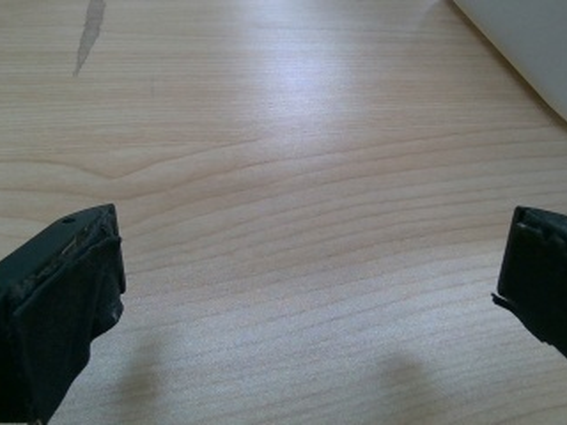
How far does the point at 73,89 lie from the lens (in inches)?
6.61

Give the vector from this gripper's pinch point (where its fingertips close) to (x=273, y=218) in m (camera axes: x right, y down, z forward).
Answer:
(-0.009, -0.005, 0.023)

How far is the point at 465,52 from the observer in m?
0.222

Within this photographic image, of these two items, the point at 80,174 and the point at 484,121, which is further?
the point at 484,121

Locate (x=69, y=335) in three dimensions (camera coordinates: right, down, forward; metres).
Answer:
(-0.039, 0.022, 0.068)

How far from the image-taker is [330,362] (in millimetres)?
109

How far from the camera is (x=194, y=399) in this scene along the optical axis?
99 mm

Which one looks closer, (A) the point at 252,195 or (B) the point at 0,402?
(B) the point at 0,402

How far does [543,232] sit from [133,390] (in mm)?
102

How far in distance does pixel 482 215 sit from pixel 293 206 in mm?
73

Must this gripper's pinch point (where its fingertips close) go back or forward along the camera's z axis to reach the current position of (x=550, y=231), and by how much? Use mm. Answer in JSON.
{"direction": "back", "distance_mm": 38}

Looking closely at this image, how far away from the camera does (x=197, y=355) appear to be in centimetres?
10.6

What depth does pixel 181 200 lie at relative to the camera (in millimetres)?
137

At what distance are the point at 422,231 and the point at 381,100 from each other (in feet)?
0.248

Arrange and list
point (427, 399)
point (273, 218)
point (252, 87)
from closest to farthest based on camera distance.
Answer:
point (427, 399) → point (273, 218) → point (252, 87)

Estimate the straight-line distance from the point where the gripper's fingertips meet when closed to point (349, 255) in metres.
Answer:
0.025

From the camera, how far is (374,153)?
0.536ft

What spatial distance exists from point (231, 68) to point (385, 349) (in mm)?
146

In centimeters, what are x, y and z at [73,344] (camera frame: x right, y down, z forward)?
(-3.9, 2.4, 7.0)

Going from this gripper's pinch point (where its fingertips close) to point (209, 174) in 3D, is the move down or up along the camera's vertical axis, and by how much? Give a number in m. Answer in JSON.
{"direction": "up", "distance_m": 0.022}

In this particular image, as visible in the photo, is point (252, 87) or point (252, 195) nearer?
point (252, 195)

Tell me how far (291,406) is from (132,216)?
0.079 m

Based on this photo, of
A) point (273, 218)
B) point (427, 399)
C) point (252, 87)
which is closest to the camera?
point (427, 399)

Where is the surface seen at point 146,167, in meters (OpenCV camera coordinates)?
(-0.052, -0.017, 0.145)

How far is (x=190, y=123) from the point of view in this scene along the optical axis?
16.2cm

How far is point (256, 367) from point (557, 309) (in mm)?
72

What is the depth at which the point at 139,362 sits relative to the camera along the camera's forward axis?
4.06 inches
